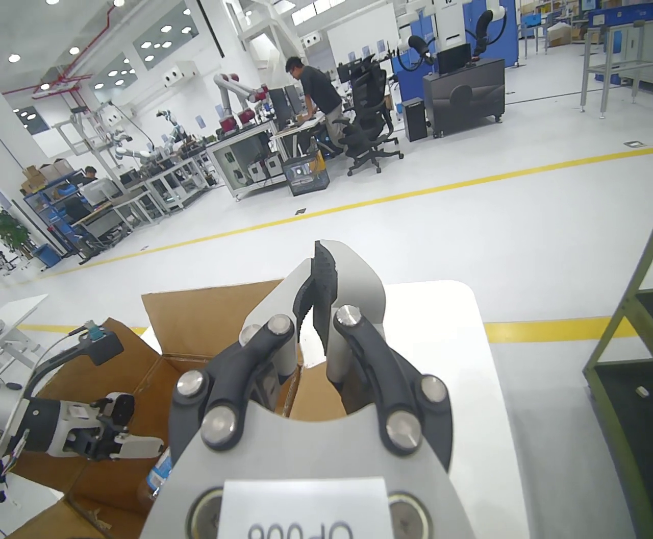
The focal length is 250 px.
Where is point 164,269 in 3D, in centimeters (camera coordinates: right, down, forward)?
(-175.3, 10.6, 278.8)

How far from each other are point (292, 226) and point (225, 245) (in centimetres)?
81.3

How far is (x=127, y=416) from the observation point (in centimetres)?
34.1

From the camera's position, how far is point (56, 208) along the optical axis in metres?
4.107

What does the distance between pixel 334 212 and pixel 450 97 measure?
2.012 metres

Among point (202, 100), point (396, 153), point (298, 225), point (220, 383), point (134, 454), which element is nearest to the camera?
point (220, 383)

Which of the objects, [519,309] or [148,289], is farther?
[148,289]

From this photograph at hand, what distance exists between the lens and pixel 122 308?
7.832 ft

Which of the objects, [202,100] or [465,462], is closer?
[465,462]

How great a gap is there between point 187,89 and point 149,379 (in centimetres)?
709.0

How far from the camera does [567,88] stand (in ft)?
9.405

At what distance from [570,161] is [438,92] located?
1628mm

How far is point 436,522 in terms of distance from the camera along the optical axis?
4.2cm

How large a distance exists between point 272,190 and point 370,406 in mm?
3848

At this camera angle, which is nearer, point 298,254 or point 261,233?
point 298,254

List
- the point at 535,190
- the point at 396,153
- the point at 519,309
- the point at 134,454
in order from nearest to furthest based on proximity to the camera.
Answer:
the point at 134,454
the point at 519,309
the point at 535,190
the point at 396,153

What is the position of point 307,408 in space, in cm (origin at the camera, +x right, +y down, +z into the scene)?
(-1.1, 15.9, 26.0)

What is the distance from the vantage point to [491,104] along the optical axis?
2.678 meters

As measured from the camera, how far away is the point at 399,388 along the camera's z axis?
0.212 ft

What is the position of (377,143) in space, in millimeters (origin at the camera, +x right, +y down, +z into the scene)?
(685, -1340, 2771)

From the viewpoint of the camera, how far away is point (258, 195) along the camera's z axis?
368.3 centimetres

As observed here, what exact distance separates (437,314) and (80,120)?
21.525 feet

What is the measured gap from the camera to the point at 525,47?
430.7cm
